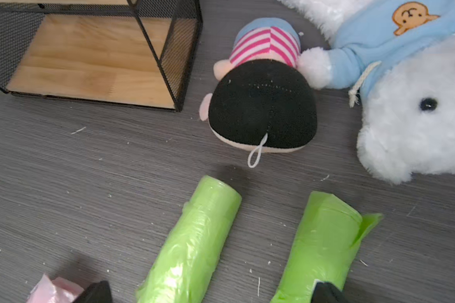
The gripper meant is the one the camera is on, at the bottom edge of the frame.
* **sideways and up-down end effector shift to the small black-headed plush doll @ 259,109:** Right: 4 centimetres / up: 1 centimetre
* **sensor-to-small black-headed plush doll @ 259,109 distance:** 25 centimetres
